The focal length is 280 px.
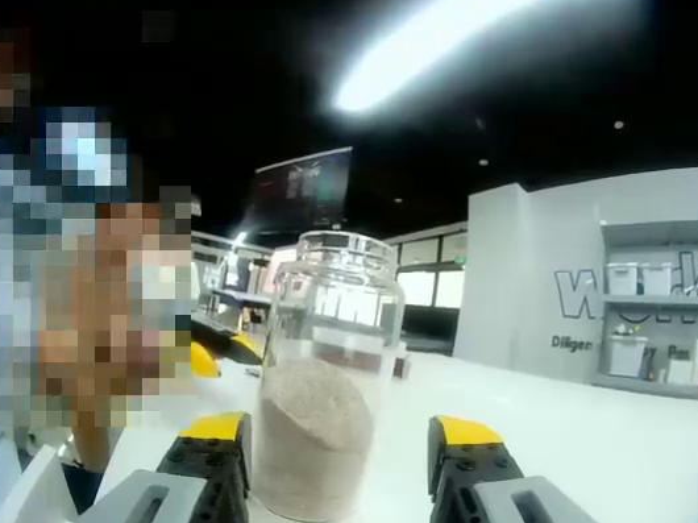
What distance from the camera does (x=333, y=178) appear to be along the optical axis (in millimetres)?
1063

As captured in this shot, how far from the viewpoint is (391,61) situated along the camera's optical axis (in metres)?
1.524

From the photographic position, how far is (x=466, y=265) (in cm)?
297.1

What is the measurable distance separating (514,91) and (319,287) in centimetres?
247.3

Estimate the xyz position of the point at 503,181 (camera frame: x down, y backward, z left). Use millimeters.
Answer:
(-956, -2784, -1773)

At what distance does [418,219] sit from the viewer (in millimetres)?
4303

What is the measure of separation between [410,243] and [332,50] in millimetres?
3696

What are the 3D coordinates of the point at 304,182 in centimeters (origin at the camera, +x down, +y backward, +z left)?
(-33.3, -113.2, 18.2)

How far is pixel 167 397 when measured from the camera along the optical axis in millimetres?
236

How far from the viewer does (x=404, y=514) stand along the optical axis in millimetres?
127

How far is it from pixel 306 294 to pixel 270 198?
118.4 cm

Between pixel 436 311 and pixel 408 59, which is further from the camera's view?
pixel 436 311

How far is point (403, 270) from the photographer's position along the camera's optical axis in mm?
4937

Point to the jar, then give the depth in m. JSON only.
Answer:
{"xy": [319, 387], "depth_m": 0.114}

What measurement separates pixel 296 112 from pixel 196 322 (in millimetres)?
2713

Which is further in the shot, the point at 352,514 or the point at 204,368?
the point at 204,368

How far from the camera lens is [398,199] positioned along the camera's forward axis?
12.691ft

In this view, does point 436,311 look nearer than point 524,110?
No
